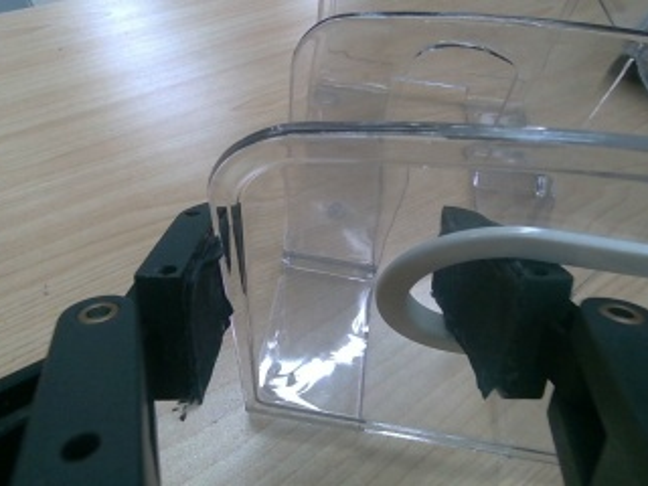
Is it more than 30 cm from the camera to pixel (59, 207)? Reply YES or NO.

NO

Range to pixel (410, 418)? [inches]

The camera is 7.1 in from pixel (410, 418).

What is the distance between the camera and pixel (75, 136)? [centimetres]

Somewhere near 26.6 cm.

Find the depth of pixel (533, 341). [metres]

Depth: 0.081 m.

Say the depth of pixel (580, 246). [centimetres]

Pixel (580, 246) sits about 8.2 cm away.

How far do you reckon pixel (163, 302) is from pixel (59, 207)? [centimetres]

~19.5 cm

